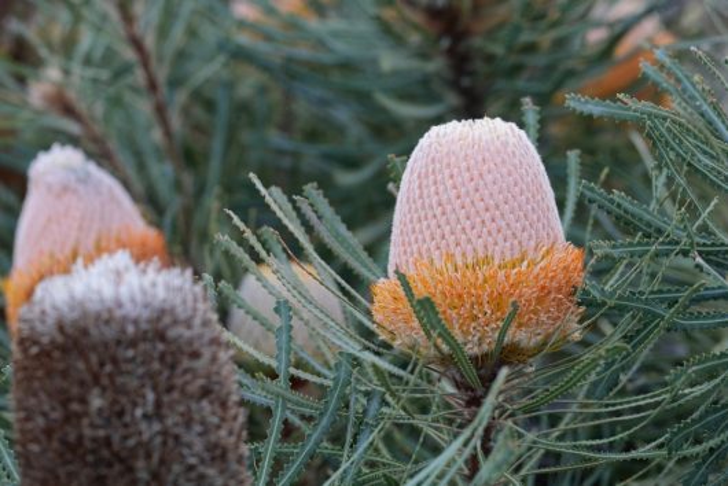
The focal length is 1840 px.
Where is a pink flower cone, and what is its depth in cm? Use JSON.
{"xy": [480, 245], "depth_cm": 74.3}
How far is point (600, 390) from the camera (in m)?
0.786
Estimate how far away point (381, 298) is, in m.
0.755
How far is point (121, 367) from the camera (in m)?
0.651
